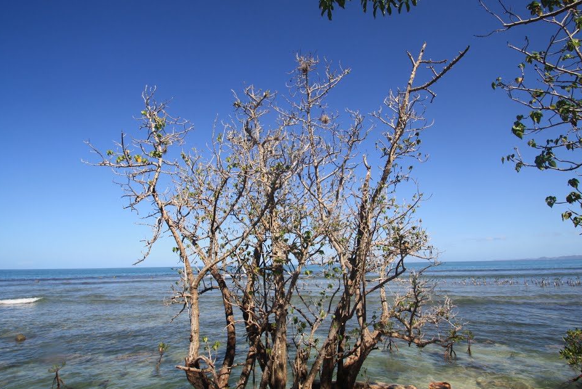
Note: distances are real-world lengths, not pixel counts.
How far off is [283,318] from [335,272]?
4.48 feet

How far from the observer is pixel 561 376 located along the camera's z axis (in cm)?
1156

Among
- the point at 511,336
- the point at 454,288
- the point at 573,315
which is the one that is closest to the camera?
the point at 511,336

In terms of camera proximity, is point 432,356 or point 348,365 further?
point 432,356

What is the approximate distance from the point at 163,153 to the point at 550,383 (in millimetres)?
12788

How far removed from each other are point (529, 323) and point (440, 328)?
544 centimetres

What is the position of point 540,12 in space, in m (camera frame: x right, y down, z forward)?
(3.56, -2.60, 5.12)

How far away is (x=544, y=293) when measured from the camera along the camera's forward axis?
3462 centimetres

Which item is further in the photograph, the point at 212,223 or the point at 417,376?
the point at 417,376

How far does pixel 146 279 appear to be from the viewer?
74.4 meters

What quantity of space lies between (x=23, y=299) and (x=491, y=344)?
41.0 m

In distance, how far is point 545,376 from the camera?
38.0 ft

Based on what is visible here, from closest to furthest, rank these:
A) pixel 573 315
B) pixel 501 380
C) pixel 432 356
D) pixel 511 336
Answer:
pixel 501 380
pixel 432 356
pixel 511 336
pixel 573 315

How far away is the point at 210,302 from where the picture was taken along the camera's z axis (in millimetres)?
30934

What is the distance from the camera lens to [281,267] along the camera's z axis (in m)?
7.29

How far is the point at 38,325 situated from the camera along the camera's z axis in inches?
918

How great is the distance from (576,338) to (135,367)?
13779mm

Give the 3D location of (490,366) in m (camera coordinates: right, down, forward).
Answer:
(7.06, 6.07, 12.84)

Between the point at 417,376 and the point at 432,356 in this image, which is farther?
the point at 432,356

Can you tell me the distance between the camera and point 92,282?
66886 millimetres

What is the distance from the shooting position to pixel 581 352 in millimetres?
7558

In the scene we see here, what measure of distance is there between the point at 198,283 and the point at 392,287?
92.8 ft

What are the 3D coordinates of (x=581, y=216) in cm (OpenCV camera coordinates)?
(361, 28, 447)
